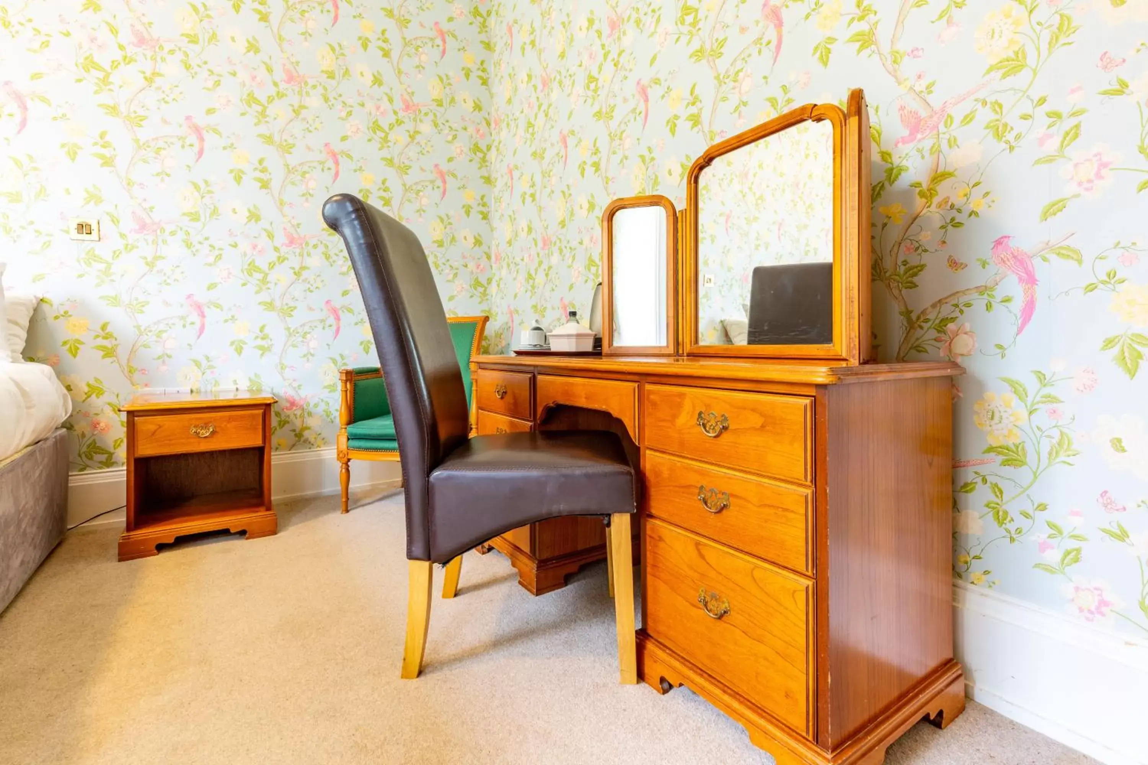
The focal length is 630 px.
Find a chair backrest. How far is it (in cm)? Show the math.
Pixel: (405, 349)
Edge pixels: (374, 208), (429, 555)
Apparent span = sqrt((429 - 374)^2 + (555 - 208)^2) = 351 px
True span ≈ 76.0 cm
Distance = focal length * true span / apparent span = 630 * 76.0 / 351 = 136.4 cm
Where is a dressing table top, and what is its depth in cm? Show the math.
Pixel: (729, 366)
Edge pixels: (474, 359), (963, 373)
Apparent span = sqrt((963 - 474)^2 + (373 - 359)^2) = 489 px
True span ≈ 91.1 cm
Distance = focal length * true span / apparent span = 630 * 91.1 / 489 = 117.4 cm
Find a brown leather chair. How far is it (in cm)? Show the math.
Pixel: (457, 462)
Edge pixels: (330, 201), (622, 679)
Apparent span = sqrt((622 - 330)^2 + (679 - 201)^2) = 560 px
True span ≈ 121.8 cm
Distance = focal length * true span / apparent span = 630 * 121.8 / 560 = 137.0 cm
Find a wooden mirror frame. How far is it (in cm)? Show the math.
Pixel: (843, 235)
Edge pixels: (785, 357), (829, 104)
Apparent span = sqrt((829 - 785)^2 + (357 - 104)^2) = 257 px
True span ≈ 51.4 cm
Distance = focal length * true span / apparent span = 630 * 51.4 / 257 = 126.0 cm
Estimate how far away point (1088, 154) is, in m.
1.20
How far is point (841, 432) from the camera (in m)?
1.07
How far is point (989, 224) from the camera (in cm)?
132.6
